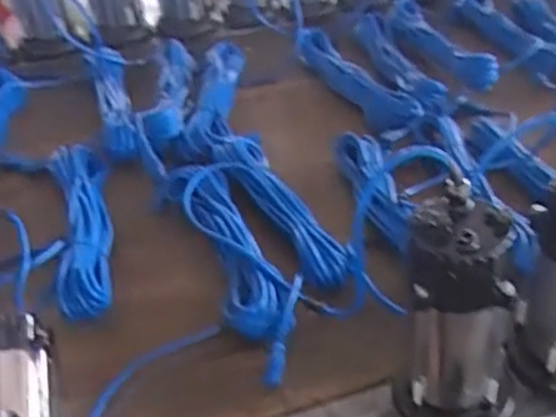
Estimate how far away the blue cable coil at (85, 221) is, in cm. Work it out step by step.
Opposite edges: (78, 145), (86, 318)
Actual size ≈ 23.1 cm
Size in pixels = sqrt((86 - 78)^2 + (318 - 145)^2) = 173 px
Focal length ≈ 710 px
Distance = focal length * actual size / size in pixels = 710 * 23.1 / 173 = 94.8 cm
